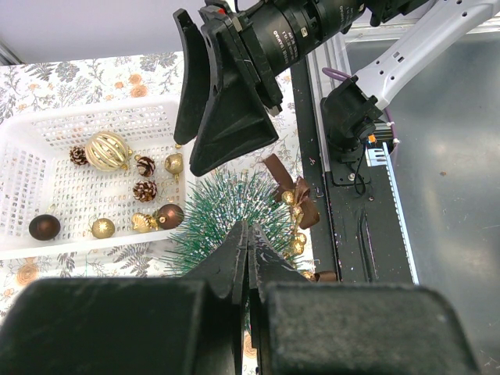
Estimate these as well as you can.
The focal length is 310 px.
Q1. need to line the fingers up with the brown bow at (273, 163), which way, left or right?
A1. right

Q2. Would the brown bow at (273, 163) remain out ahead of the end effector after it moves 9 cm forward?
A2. yes

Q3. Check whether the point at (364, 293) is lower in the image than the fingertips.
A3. yes

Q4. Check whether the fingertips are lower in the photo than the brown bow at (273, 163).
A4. yes

